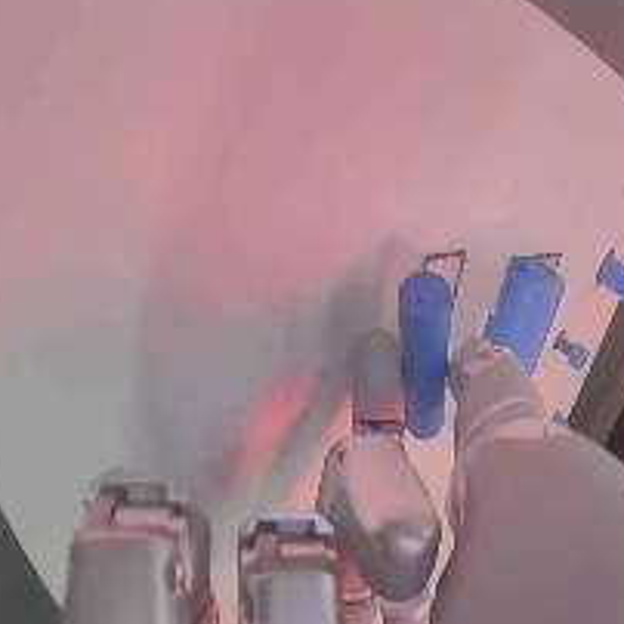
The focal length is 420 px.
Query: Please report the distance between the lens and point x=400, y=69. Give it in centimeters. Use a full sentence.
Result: In camera coordinates, point x=400, y=69 has a depth of 10.2 centimeters.
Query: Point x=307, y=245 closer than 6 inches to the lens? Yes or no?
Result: Yes
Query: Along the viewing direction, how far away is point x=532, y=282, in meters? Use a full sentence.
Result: Looking through the camera, point x=532, y=282 is about 0.130 meters away.
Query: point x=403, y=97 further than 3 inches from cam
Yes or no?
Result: Yes
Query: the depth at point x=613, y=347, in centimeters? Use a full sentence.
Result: The camera sees point x=613, y=347 at a depth of 34.8 centimeters.
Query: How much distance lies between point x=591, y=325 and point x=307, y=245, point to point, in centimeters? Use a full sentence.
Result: Point x=307, y=245 lies at a distance from point x=591, y=325 of about 24.8 centimeters.
